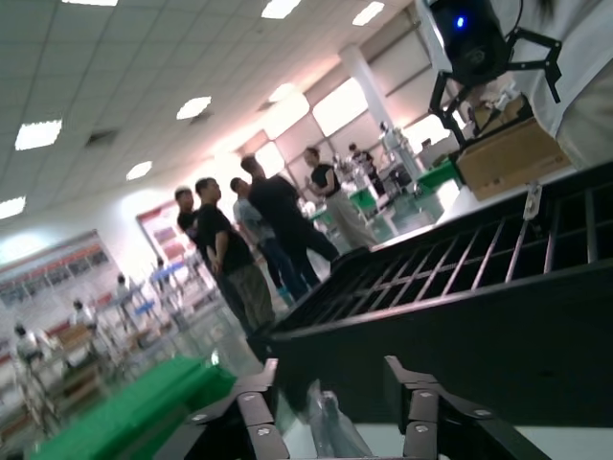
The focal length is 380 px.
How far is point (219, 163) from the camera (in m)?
8.073
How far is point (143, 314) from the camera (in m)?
6.739
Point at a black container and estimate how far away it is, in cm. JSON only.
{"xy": [492, 302], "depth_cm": 34.2}
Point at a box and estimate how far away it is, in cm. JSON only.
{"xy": [518, 155], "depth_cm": 115.7}
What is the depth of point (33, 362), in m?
5.708
